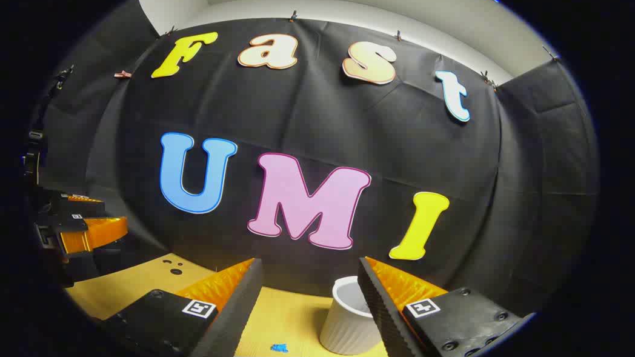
Please report the distance between the lens and the surface at (157, 202). A rough figure will do. Use a full sentence.
Answer:
The camera sees the surface at (157, 202) at a depth of 585mm.
What distance is the bin @ (346, 320) from the camera at? A rough figure will do. Use a full sentence.
Answer:
The bin @ (346, 320) appears at a camera distance of 304mm.
What distance separates the bin @ (346, 320) from the surface at (354, 234)? A rough figure will do. Use a full sentence.
Answer:
The distance from the bin @ (346, 320) to the surface at (354, 234) is 343mm.
Estimate how far from the lens the surface at (365, 176) is. A rough figure will do. Use a full sentence.
Answer:
The surface at (365, 176) sits 587mm from the camera.
Say how far the surface at (191, 94) is from the surface at (431, 223). A rough figure will do. Use a full sentence.
Answer:
In the real scene, the surface at (191, 94) and the surface at (431, 223) are separated by 1053mm, point to point.
If I'm looking through this camera, how far away is the surface at (288, 49)? A rough figure will do. Use a full sentence.
Answer:
The depth of the surface at (288, 49) is 567mm.
Depth estimate for the surface at (354, 234), please. A rough figure will do. Use a full sentence.
Answer:
The estimated depth of the surface at (354, 234) from the camera is 615mm.
Please report the distance between the lens and the surface at (305, 217). A rough figure will do. Use a full sentence.
Answer:
The depth of the surface at (305, 217) is 600mm.
